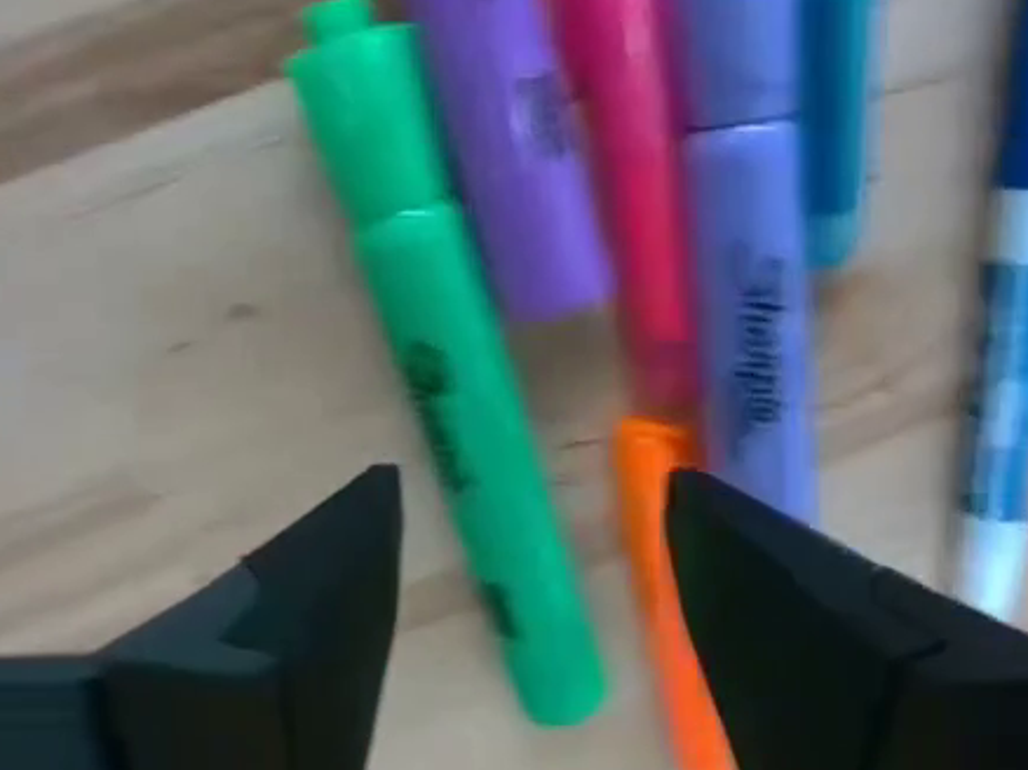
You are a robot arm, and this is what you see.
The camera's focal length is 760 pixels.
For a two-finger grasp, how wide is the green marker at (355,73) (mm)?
16 mm
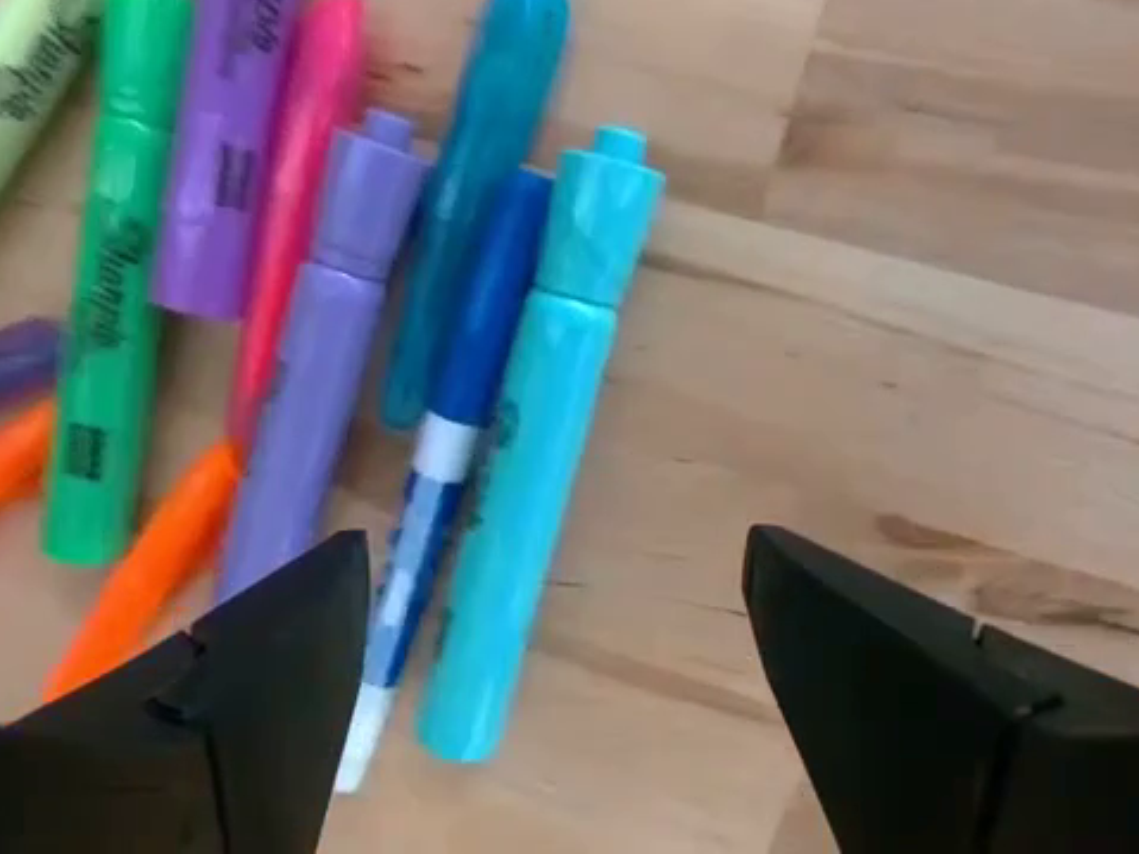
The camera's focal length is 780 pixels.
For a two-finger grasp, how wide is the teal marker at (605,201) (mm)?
16 mm
